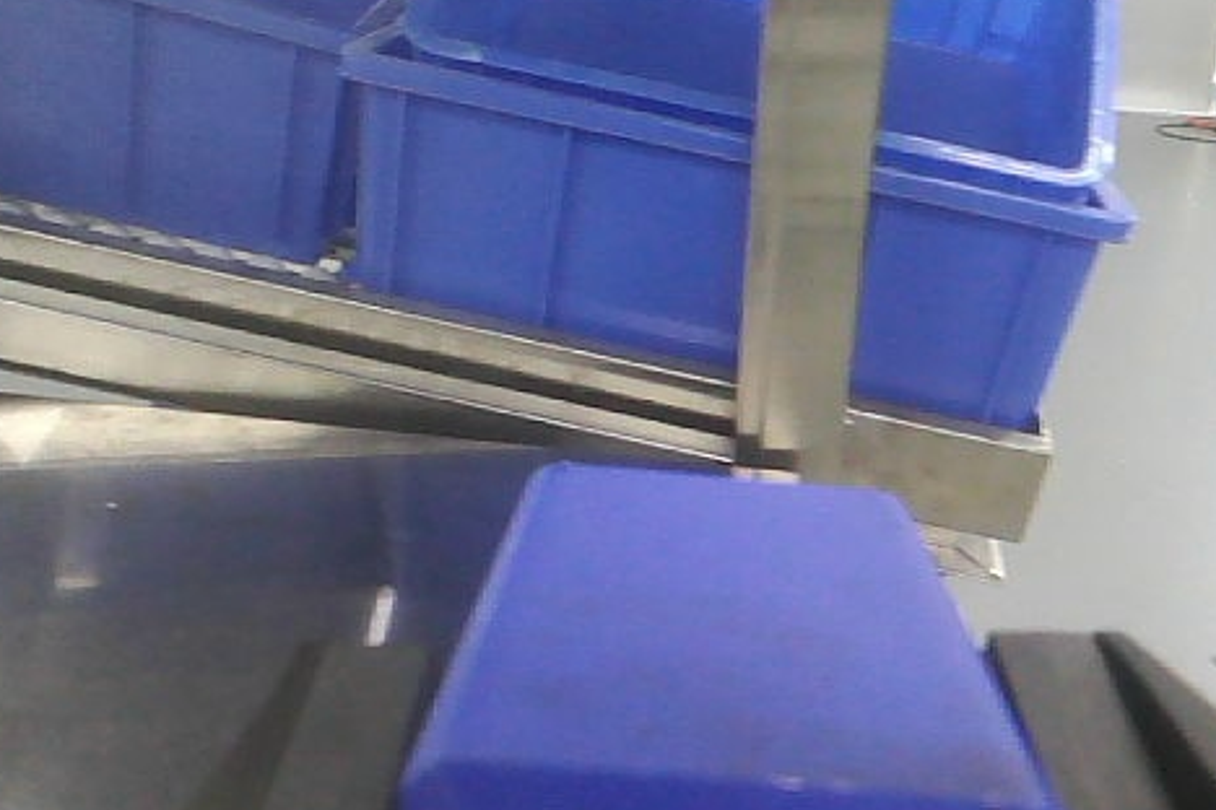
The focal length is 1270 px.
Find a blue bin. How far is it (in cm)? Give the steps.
Location: (723, 795)
Opposite edges: (414, 752), (1027, 752)
Apparent size = 1027 - 414 = 613 px
Physical size: about 3.9 cm
Depth = focal length * physical size / apparent size = 1270 * 3.9 / 613 = 8.1 cm
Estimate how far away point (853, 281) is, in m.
0.69
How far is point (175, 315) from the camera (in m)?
0.80
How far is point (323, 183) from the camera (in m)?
0.85
